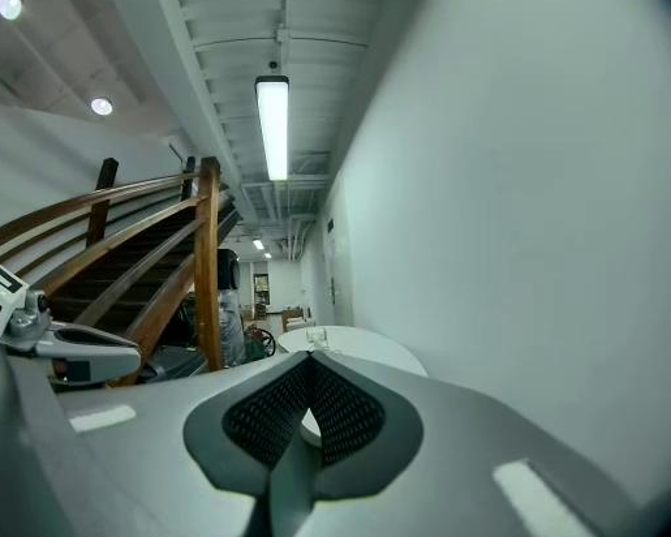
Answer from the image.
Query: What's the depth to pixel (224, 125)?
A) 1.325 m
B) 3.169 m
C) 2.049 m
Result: A
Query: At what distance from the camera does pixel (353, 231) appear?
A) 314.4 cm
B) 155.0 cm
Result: B
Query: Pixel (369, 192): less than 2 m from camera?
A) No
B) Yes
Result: B
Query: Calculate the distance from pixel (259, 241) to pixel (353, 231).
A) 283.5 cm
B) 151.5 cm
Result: A
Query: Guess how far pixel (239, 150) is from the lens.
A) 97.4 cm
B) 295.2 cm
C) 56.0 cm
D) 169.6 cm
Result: D
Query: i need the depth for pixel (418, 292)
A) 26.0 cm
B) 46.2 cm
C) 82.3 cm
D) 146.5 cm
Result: C
